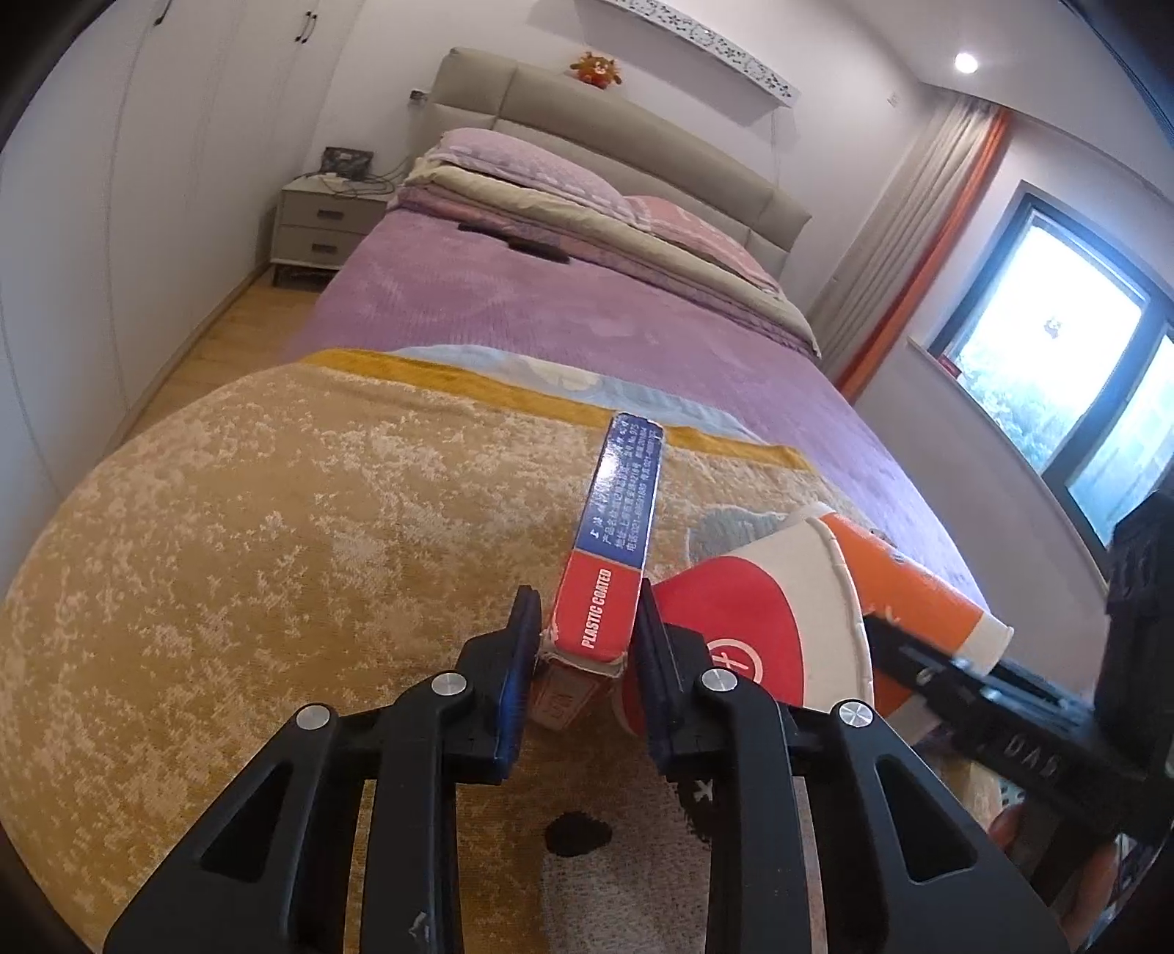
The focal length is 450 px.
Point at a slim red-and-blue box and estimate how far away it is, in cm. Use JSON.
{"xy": [588, 634], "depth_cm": 9.3}
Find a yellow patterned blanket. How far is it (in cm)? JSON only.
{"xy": [312, 534], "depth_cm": 13.2}
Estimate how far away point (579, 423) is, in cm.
24.9
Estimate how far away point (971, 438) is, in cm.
150.3
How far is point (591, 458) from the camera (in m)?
0.229
